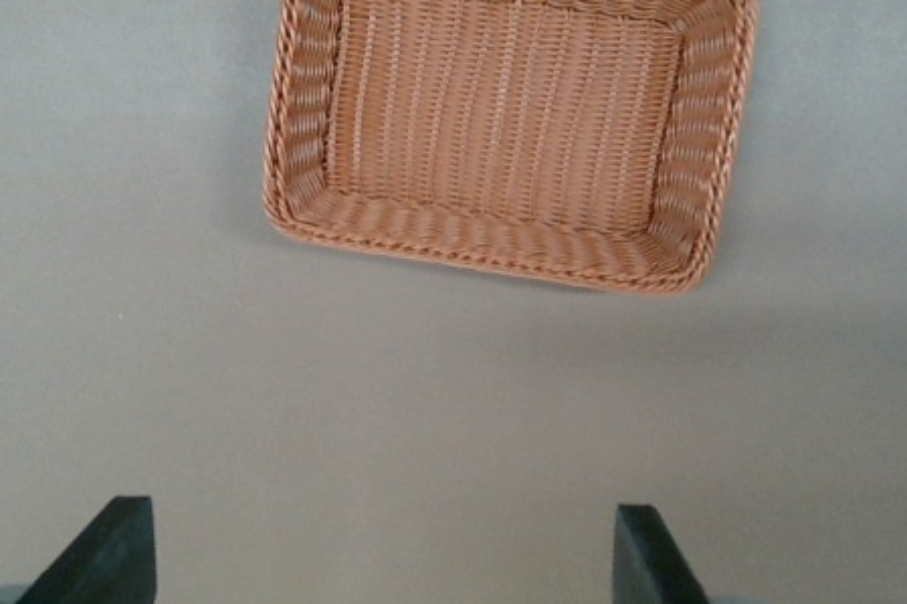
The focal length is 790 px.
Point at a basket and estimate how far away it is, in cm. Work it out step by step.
Location: (501, 99)
Endpoints: (276, 64), (735, 137)
Size in pixels = sqrt((735 - 276)^2 + (137 - 64)^2) = 465 px
Real size: about 30.6 cm
Depth = focal length * real size / size in pixels = 790 * 30.6 / 465 = 52.0 cm
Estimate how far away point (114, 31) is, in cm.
56.6
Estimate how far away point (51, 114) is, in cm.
57.5
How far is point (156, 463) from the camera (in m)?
0.615
